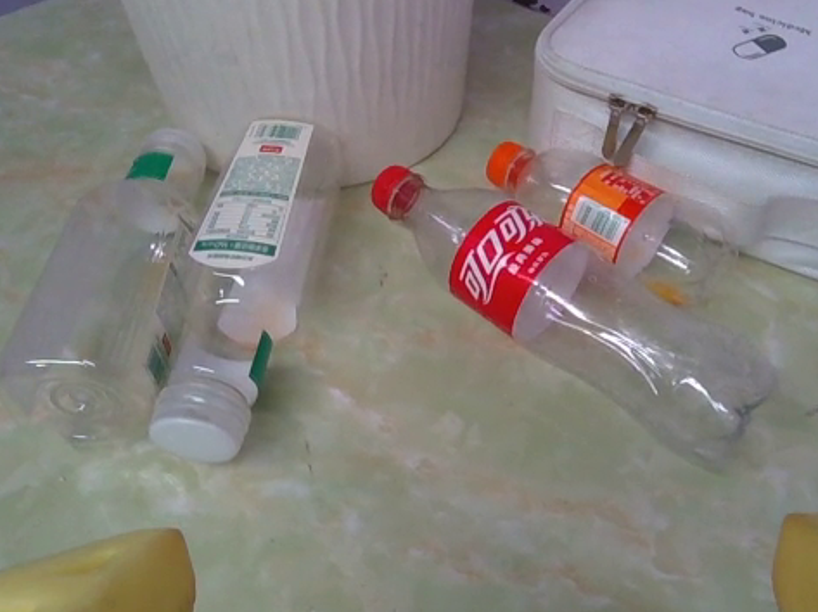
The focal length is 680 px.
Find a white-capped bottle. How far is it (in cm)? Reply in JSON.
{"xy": [87, 358], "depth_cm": 28.4}
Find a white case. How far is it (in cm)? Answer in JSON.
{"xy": [813, 113], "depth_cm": 37.4}
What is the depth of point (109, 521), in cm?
29.6
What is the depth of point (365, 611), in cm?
27.4
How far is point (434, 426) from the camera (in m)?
0.335
